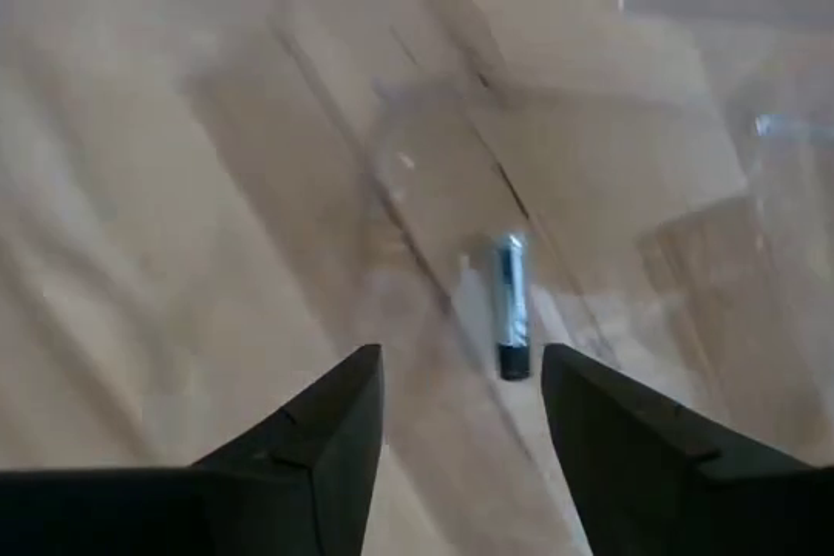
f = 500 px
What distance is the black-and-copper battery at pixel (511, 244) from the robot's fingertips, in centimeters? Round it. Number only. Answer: 5
